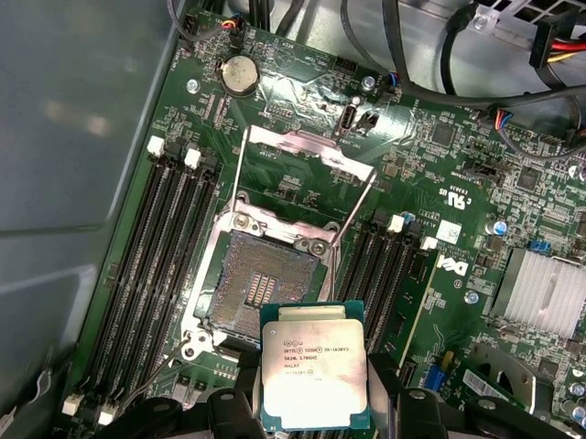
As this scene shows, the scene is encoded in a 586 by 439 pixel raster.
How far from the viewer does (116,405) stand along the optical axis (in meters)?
0.197

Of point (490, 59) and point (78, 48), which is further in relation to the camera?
point (490, 59)

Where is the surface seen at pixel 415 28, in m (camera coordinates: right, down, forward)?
(0.076, -0.122, 0.224)

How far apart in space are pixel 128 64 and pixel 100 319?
0.140 meters

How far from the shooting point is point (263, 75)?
207 millimetres

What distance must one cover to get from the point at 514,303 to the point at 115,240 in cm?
23.1

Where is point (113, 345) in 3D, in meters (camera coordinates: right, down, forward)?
(-0.104, 0.070, 0.207)

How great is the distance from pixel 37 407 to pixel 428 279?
0.217 metres

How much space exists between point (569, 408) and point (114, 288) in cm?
28.3

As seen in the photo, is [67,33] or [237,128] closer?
[67,33]

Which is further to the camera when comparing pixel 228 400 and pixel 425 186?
pixel 425 186

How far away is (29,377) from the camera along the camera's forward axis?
0.594 ft

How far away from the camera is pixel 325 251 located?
20.5 cm

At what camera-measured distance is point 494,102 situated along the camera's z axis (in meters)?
0.202

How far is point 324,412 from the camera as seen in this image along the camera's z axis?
0.143 meters

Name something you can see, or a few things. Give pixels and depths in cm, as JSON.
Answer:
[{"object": "cpu cover", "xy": [311, 145], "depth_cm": 15.4}]

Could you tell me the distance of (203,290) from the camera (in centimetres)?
20.8

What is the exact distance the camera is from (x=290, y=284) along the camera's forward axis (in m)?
0.208
